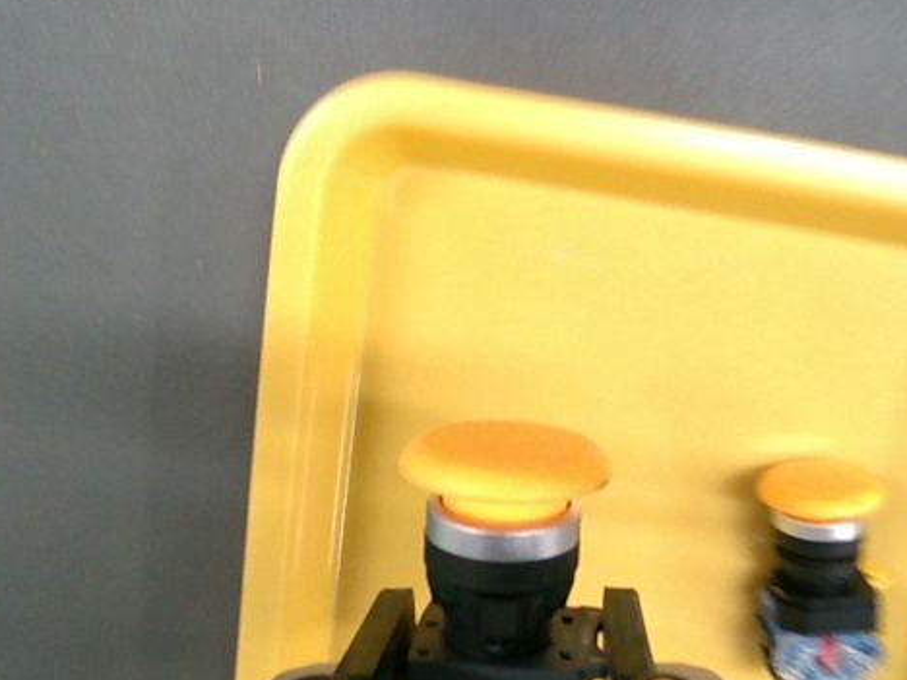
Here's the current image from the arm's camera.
### Whats the length of the yellow button at (502, 475)
3.7 centimeters

### I'd like to know the distance between the yellow button at (502, 475) and the yellow tray at (718, 301).
15.0 centimeters

### What's the range from the camera to the yellow tray?
25.8 centimeters

